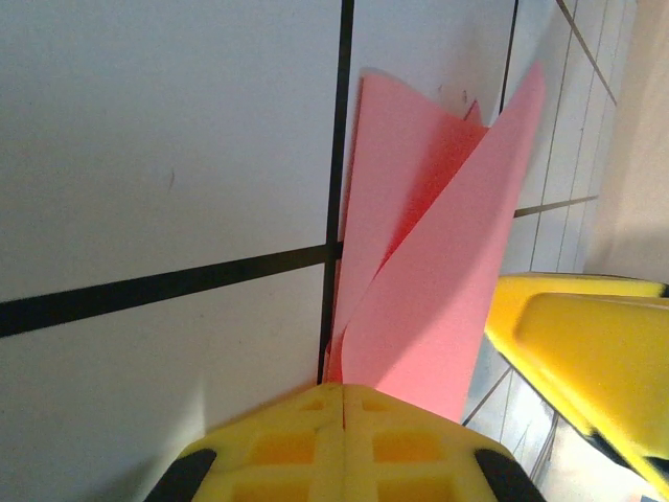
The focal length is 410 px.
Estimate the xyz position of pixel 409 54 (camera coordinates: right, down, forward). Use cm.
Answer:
(1.8, -4.7, 9.8)

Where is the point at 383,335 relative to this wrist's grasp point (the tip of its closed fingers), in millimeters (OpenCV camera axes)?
(12, -13, 13)

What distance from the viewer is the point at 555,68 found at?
0.210 m

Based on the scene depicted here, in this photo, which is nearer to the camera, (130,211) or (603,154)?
(130,211)

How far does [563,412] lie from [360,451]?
113 mm

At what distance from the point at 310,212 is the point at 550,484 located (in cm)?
71.7

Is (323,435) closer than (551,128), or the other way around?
(323,435)

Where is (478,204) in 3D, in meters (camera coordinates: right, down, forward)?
(0.045, -0.015, 0.127)

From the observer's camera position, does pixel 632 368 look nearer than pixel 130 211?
No

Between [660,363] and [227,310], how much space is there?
3.54 inches

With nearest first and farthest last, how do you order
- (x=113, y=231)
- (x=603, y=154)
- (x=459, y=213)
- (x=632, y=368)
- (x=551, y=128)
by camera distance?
(x=113, y=231) → (x=632, y=368) → (x=459, y=213) → (x=551, y=128) → (x=603, y=154)

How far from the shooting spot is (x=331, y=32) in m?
0.076

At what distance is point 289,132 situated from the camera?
7.2 cm

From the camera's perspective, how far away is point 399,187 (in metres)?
0.105

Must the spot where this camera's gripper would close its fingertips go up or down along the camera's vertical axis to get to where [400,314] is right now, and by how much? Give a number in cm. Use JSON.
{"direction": "up", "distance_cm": 1.8}

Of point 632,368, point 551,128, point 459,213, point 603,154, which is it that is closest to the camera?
point 632,368

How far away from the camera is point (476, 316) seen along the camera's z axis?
13.0cm

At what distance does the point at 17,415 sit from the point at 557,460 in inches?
28.43

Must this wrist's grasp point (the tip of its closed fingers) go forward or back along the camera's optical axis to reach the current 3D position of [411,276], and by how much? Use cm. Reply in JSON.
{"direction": "forward", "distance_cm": 1.8}

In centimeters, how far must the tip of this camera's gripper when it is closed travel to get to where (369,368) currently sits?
1.4

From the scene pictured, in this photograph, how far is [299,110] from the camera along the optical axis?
0.073 m

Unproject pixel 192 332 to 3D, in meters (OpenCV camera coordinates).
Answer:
(-0.022, 0.012, 0.064)

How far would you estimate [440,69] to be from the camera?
11.2cm

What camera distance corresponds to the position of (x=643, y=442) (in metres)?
0.086

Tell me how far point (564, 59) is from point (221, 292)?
0.788 ft

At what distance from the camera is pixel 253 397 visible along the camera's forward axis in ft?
0.256

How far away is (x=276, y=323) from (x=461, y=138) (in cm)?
8.5
